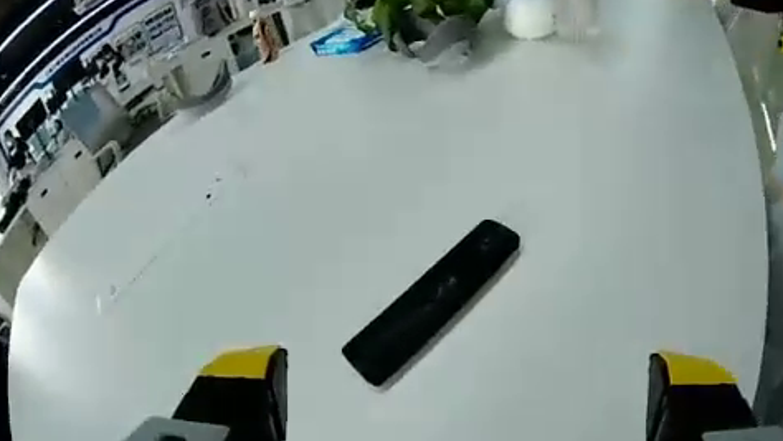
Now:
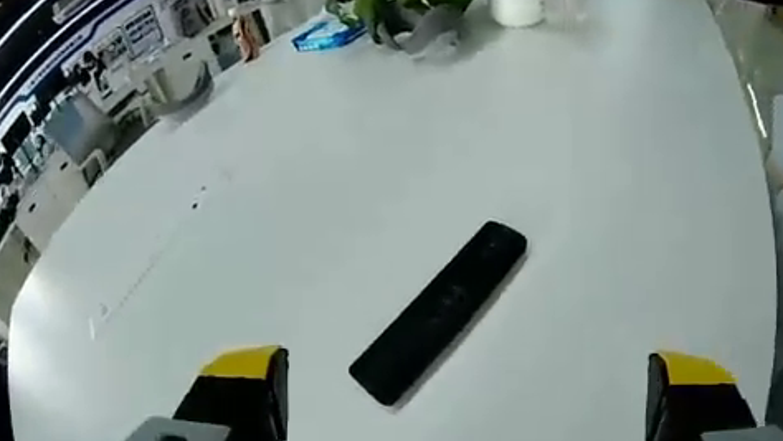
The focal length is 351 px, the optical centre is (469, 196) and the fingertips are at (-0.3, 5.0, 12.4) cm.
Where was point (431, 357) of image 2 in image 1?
[423, 340]
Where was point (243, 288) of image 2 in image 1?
[249, 277]
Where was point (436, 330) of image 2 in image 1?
[428, 315]
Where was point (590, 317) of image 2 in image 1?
[578, 314]
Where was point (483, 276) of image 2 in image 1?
[476, 269]
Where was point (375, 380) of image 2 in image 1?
[367, 359]
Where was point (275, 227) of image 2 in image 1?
[284, 220]
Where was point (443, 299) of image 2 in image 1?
[437, 288]
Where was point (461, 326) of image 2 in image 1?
[453, 312]
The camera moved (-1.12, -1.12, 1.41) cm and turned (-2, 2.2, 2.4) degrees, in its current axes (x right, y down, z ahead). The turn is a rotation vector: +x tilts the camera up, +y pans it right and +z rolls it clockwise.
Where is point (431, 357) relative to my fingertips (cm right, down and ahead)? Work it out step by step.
Match in image 1: (423, 340)
Lens distortion: too large to triangulate
Estimated depth ≈ 19.7 cm
Right of the camera ≈ -2.3 cm
Down from the camera ≈ 9.8 cm
From the fingertips = (right, down, depth) − fingertips = (-2.3, 9.8, 19.7) − (-0.3, 5.0, 12.4) = (-2.0, 4.8, 7.3) cm
Between the fingers? no
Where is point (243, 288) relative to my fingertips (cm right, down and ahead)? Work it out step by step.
Match in image 1: (249, 277)
Lens distortion: too large to triangulate
Estimated depth ≈ 25.4 cm
Right of the camera ≈ -19.9 cm
Down from the camera ≈ 8.1 cm
From the fingertips = (right, down, depth) − fingertips = (-19.9, 8.1, 25.4) − (-0.3, 5.0, 12.4) = (-19.6, 3.1, 13.0) cm
Between the fingers? no
